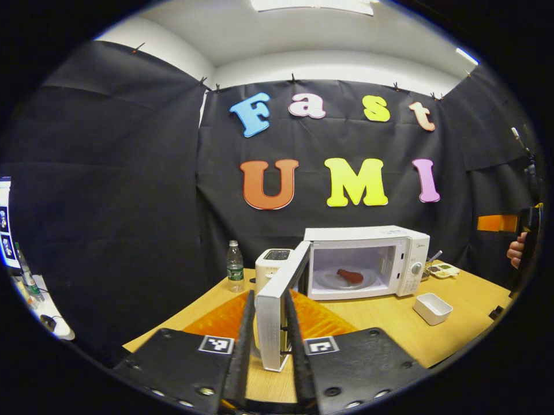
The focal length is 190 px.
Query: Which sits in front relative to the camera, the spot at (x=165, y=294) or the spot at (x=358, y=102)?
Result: spot at (x=165, y=294)
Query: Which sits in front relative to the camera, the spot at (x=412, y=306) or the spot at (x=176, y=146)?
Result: spot at (x=412, y=306)
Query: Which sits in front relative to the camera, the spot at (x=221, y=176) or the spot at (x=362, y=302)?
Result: spot at (x=362, y=302)
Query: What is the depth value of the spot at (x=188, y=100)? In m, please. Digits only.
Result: 0.824
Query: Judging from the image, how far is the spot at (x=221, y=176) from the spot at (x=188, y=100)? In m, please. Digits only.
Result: 0.591
